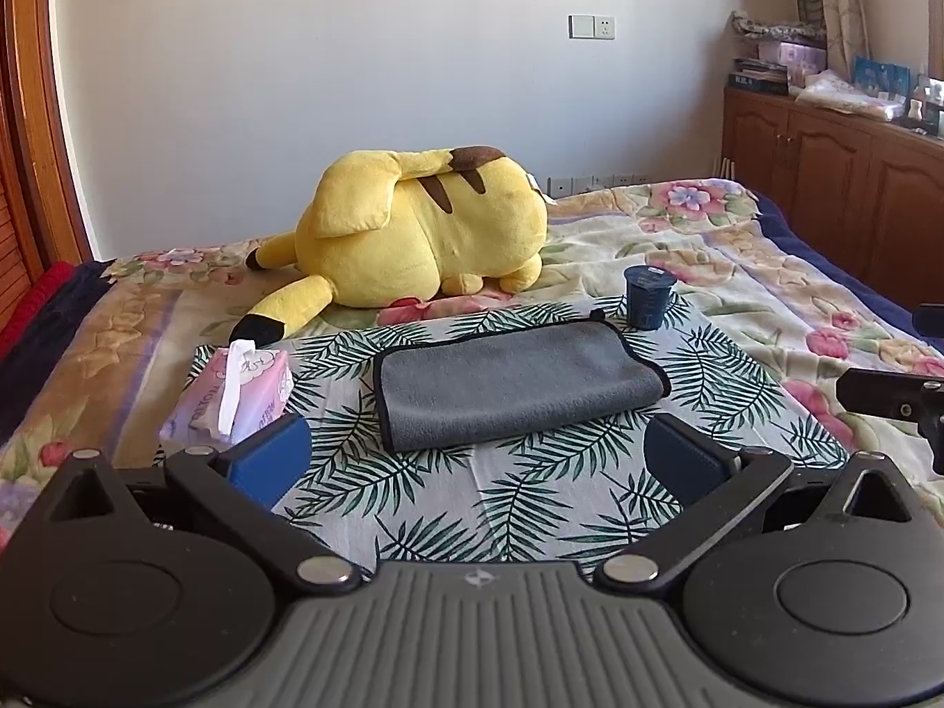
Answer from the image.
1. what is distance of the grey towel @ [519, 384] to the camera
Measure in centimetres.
52.7 centimetres from the camera.
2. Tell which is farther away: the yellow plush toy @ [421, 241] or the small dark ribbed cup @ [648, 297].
The farther one is the yellow plush toy.
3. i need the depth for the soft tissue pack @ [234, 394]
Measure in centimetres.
It's roughly 42.2 centimetres from the lens.
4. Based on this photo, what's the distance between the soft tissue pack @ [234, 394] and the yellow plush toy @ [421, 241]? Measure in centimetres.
Close to 37.8 centimetres.
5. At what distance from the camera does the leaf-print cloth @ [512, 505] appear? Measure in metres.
The camera is 0.398 metres from the leaf-print cloth @ [512, 505].
